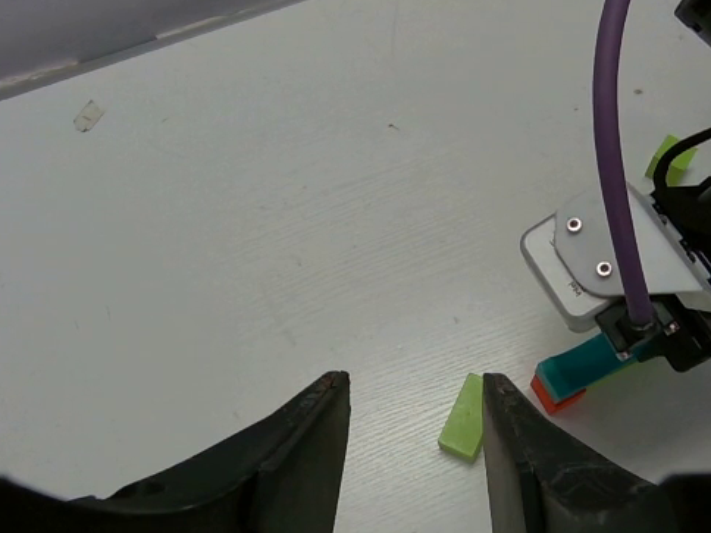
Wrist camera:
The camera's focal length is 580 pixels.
From the end effector fingertips to the lime-green block near <463, 433> it is 8.8 inches.
